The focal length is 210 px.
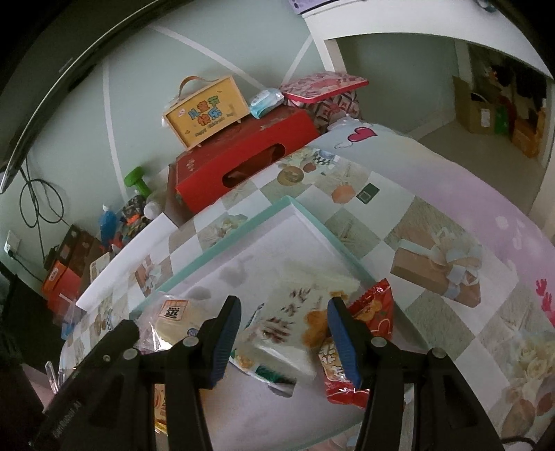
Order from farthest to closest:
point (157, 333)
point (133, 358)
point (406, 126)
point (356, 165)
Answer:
1. point (406, 126)
2. point (356, 165)
3. point (157, 333)
4. point (133, 358)

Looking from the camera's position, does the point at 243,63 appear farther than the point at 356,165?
Yes

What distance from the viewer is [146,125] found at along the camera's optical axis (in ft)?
1.52

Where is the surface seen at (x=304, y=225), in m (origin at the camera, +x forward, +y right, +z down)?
(0.251, 0.027, -0.023)

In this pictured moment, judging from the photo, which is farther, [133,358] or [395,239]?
[395,239]

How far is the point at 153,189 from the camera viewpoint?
1.915 feet

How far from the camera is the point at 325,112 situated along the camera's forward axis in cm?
47.4

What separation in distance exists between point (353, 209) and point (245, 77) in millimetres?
571

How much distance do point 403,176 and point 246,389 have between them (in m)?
0.30

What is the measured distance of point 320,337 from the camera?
5.18 inches

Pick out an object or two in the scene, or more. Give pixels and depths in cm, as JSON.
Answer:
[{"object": "yellow carry box", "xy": [208, 113], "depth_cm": 45.4}, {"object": "red box", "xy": [243, 163], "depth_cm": 42.3}]

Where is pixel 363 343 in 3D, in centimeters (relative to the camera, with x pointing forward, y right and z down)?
(7.7, 3.4, 4.0)

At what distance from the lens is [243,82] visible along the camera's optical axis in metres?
0.51

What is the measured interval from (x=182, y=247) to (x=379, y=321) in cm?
30.8

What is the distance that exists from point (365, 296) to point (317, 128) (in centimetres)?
49.2

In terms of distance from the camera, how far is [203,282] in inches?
10.40

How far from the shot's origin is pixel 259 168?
0.43m

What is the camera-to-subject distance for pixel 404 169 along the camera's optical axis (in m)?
0.24
